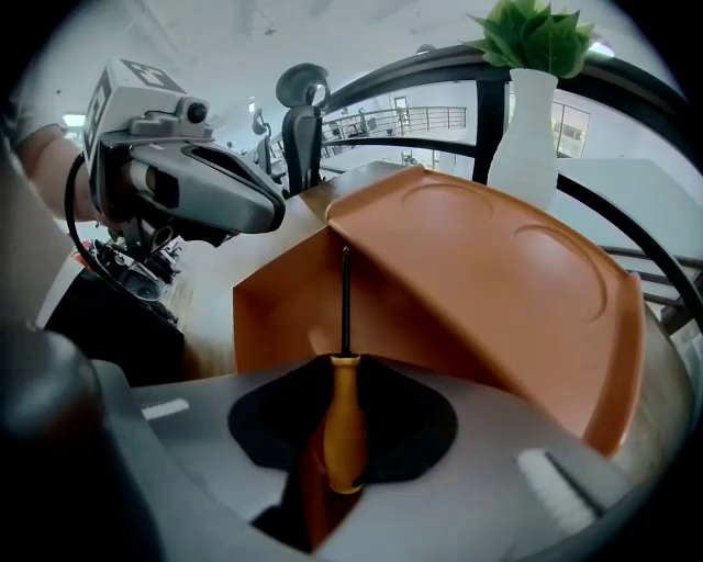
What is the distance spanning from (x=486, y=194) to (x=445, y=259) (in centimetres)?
10.0

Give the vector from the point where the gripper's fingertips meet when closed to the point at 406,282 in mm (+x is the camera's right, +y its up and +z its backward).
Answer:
(45, 50, 5)

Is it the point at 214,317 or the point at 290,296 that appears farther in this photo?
the point at 214,317

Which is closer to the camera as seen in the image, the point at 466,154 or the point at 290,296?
the point at 290,296

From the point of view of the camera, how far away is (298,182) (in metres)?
0.580

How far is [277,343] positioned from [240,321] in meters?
0.047

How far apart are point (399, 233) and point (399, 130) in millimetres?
6501

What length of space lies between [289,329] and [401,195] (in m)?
0.181

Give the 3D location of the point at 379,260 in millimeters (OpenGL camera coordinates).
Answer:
(23, 12, -116)

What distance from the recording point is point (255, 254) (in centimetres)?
31.5

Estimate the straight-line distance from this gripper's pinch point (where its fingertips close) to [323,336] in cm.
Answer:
5.0

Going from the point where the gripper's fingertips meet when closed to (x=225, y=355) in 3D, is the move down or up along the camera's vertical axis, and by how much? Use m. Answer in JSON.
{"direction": "down", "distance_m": 0.046}

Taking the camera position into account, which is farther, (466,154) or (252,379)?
(466,154)

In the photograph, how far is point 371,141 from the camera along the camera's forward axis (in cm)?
54.7

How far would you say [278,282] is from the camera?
0.562ft

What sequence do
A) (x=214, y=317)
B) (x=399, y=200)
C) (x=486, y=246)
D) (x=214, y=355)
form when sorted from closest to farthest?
(x=486, y=246) < (x=399, y=200) < (x=214, y=355) < (x=214, y=317)

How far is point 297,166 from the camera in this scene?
0.522 meters

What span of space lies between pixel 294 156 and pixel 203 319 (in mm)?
558

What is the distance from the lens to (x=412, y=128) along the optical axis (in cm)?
412.5

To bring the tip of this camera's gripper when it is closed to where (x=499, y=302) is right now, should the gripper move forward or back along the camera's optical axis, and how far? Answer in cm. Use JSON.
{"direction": "back", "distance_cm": 3.1}

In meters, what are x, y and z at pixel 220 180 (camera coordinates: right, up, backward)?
(-0.070, 0.054, -0.071)

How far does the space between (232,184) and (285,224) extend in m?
0.303

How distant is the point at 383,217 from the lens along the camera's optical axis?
0.141 m

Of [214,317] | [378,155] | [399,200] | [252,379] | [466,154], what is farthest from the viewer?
[378,155]

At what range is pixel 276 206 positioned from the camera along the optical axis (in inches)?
3.66

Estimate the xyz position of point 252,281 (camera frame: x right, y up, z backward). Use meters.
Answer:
(-0.096, -0.004, -0.156)

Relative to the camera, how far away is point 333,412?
0.088 meters
